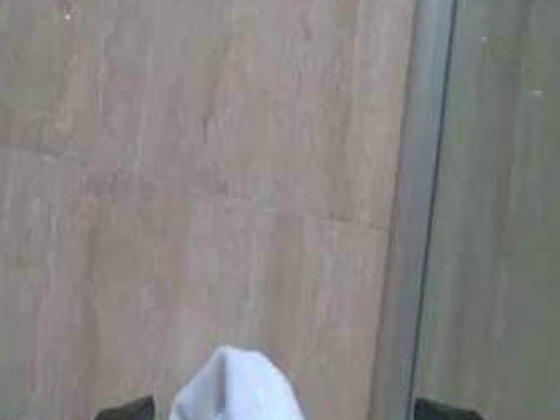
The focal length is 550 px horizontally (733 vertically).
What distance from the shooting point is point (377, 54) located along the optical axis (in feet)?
2.276

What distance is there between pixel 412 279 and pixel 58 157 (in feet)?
1.397

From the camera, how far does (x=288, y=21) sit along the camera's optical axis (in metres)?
0.649

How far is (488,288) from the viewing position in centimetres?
63.5

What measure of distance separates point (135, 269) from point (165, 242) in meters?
0.039

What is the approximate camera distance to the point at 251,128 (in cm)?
63.2

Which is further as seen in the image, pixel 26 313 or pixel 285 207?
pixel 285 207

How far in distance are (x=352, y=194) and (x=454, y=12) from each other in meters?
0.211

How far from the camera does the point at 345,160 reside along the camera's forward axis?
0.678 m

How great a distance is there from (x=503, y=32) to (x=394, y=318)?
0.284 meters

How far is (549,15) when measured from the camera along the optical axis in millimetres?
637

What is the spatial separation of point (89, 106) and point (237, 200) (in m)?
0.179

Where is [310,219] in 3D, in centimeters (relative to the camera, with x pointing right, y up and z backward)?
(3.7, -0.9, -66.1)

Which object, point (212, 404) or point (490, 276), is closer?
point (212, 404)

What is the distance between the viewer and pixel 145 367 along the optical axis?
58.7cm

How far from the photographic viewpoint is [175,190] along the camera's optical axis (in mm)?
599

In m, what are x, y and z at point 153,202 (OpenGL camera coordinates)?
(-0.137, 0.006, -0.590)

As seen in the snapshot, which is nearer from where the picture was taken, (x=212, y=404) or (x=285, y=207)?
(x=212, y=404)

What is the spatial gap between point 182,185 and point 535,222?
0.416 metres

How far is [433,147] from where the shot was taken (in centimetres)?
68.0

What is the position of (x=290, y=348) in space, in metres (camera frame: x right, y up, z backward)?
(0.013, -0.126, -0.652)
